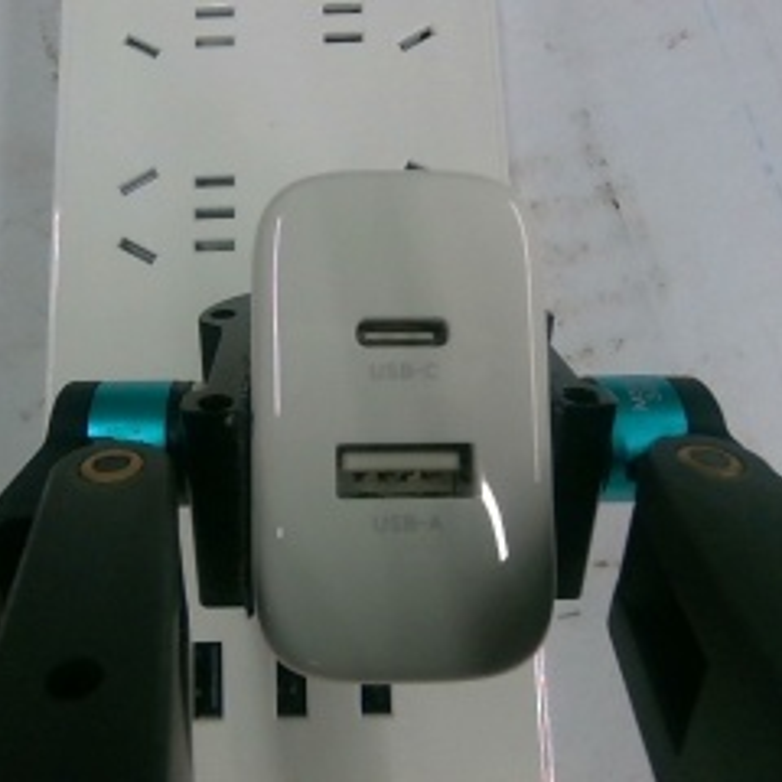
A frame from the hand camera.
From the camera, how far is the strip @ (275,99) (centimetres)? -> 13.6
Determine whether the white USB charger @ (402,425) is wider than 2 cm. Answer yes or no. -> yes
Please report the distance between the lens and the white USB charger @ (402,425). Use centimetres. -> 7.9
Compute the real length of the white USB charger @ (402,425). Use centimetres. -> 5.9
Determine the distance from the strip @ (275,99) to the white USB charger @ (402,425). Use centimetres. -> 8.4
